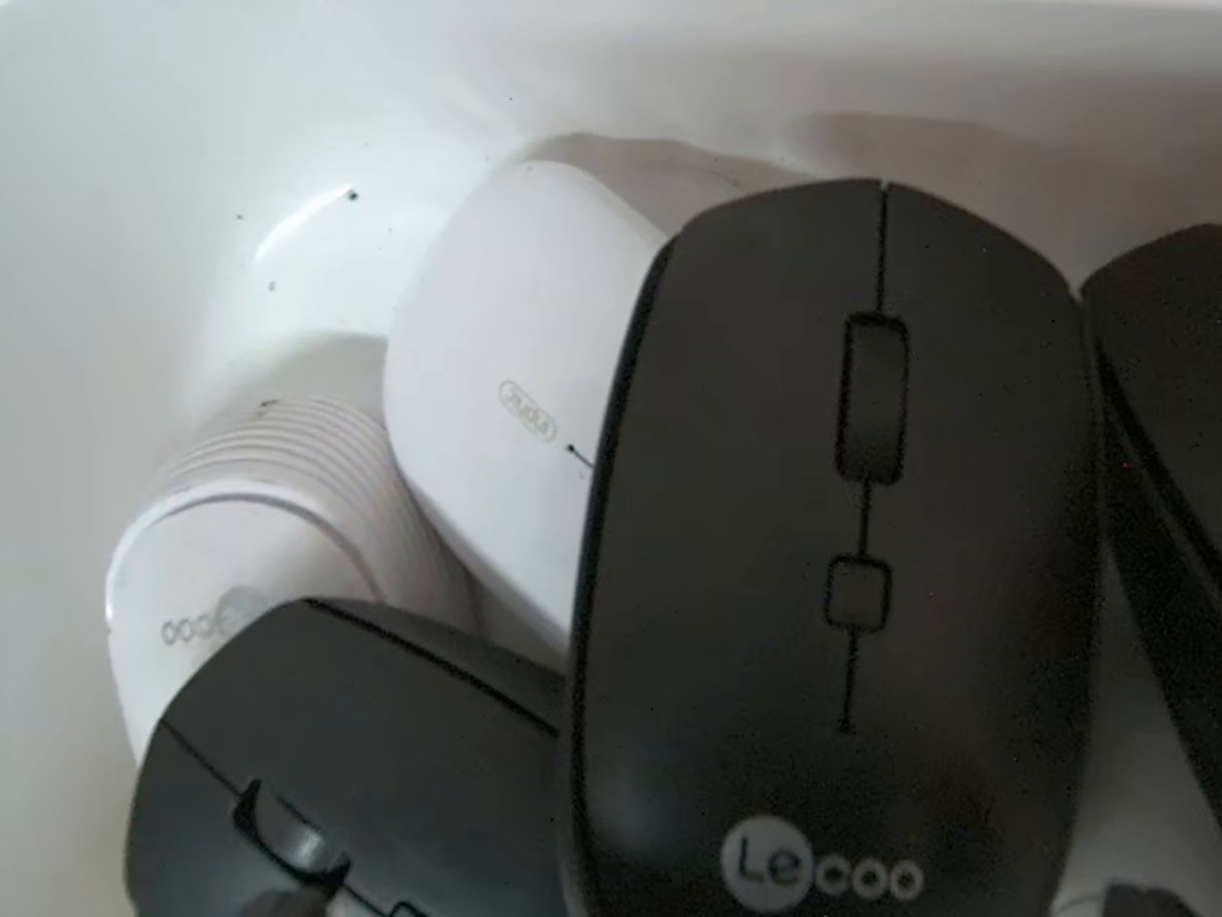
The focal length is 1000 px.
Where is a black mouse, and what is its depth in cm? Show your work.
Location: (832, 629)
Endpoints: (576, 609), (1090, 642)
Size in the image = √((1090 − 576)² + (642 − 609)²) = 515 px
True size ≈ 5.5 cm
Distance = focal length × true size / size in the image = 1000 × 5.5 / 515 = 10.7 cm
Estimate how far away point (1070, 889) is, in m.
0.121
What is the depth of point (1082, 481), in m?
0.109
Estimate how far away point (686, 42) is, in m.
0.127
